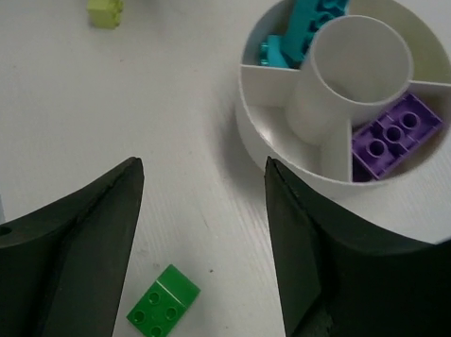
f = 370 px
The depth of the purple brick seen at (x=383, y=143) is 0.24 m.
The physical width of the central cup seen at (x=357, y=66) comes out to 0.06 m.
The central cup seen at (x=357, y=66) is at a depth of 0.26 m.
